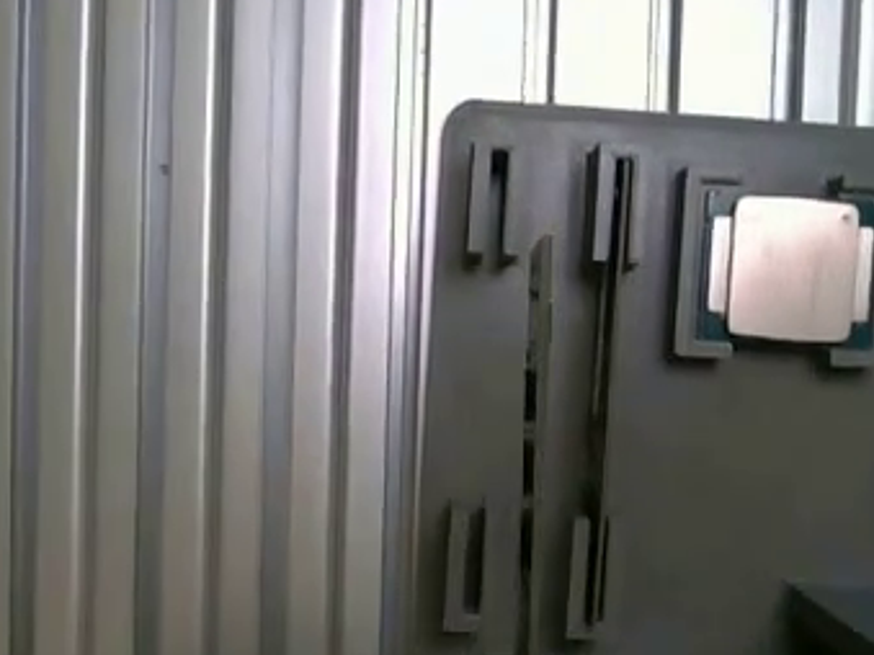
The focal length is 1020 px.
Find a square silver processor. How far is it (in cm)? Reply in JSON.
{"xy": [792, 261], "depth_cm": 30.1}
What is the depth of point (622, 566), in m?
0.316
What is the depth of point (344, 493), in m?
0.322
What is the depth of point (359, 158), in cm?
31.9
